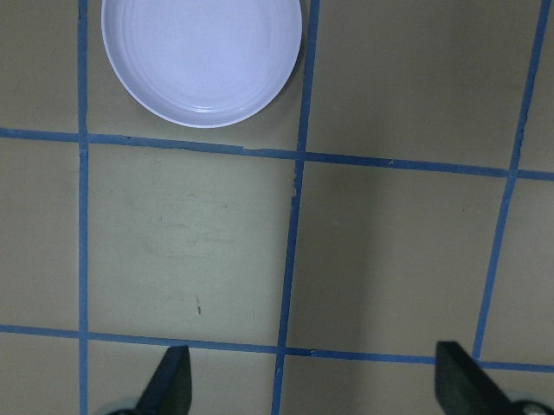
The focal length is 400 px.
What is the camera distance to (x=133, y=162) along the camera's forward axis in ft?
1.486

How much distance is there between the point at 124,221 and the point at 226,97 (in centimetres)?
18.6

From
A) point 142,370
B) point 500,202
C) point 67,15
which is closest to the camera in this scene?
point 67,15

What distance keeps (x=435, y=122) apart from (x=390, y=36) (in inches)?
4.13

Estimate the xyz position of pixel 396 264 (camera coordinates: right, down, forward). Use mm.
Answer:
(140, 66, 477)

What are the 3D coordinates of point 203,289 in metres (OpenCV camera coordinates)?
(-0.090, 0.096, 0.481)

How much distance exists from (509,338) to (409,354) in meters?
0.126

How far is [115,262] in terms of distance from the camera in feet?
1.556

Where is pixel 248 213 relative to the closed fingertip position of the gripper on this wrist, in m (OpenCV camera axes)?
(-0.049, -0.052, 0.304)

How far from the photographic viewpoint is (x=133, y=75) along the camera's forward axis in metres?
0.419

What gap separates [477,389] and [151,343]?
1.477 ft

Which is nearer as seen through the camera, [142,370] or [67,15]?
[67,15]

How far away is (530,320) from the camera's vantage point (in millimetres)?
491

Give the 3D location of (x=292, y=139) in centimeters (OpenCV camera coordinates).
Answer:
(1.4, -7.8, 44.9)

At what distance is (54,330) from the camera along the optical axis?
0.490m

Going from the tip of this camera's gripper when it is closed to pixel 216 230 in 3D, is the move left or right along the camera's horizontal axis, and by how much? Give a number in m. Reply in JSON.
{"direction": "left", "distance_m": 0.085}

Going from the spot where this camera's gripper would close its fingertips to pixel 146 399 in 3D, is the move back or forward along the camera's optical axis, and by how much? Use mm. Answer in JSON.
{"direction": "back", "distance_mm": 47}

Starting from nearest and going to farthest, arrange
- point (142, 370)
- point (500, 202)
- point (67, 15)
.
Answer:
point (67, 15) < point (500, 202) < point (142, 370)

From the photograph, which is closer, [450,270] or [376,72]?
[376,72]

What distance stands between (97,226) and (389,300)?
1.167ft

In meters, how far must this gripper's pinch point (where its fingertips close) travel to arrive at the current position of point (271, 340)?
0.351

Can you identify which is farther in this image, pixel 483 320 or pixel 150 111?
pixel 483 320

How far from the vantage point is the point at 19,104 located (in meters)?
0.440

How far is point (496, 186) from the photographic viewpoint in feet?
1.507

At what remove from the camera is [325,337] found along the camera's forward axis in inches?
19.44

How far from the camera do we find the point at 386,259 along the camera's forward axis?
47.6cm

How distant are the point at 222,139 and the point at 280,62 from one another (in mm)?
104
